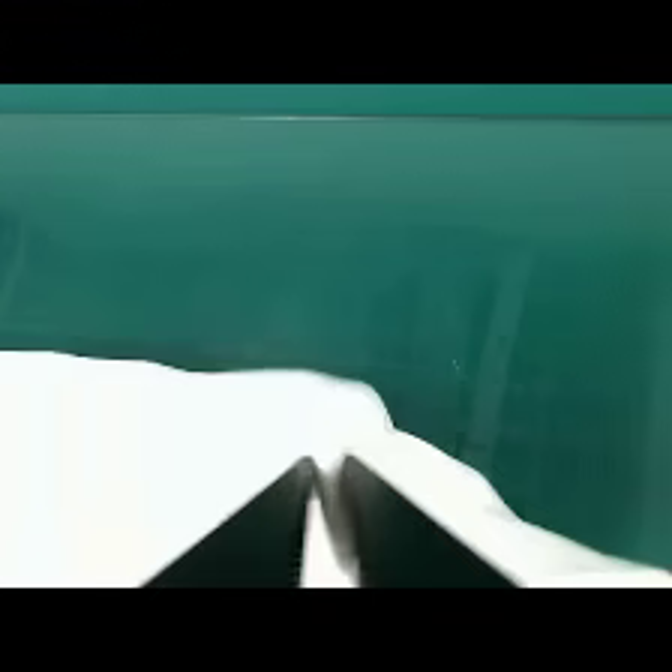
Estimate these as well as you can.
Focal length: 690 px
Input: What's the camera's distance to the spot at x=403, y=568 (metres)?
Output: ~0.108 m
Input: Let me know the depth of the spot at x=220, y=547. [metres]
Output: ~0.116 m
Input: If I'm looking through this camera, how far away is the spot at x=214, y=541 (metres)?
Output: ~0.118 m
